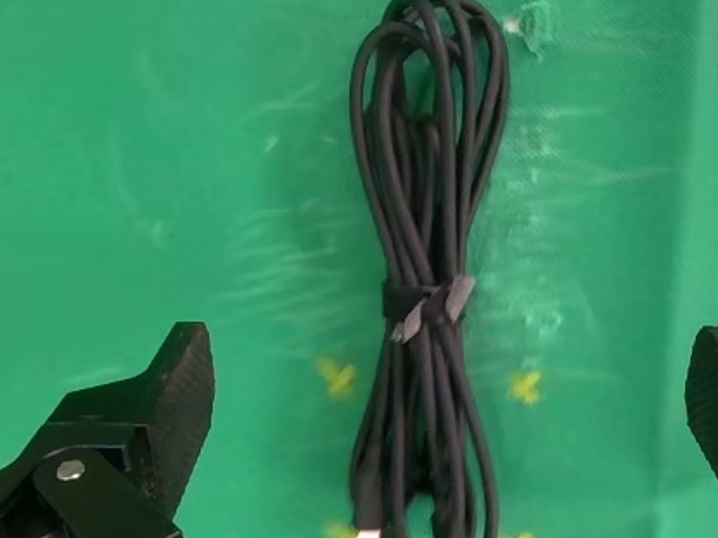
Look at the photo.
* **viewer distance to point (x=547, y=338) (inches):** 10
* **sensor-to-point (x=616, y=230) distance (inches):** 10
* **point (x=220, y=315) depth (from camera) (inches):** 11
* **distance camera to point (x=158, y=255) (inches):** 11
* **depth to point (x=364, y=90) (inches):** 9
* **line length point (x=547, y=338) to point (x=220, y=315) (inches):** 5
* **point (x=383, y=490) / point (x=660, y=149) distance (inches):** 6
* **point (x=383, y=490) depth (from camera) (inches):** 10
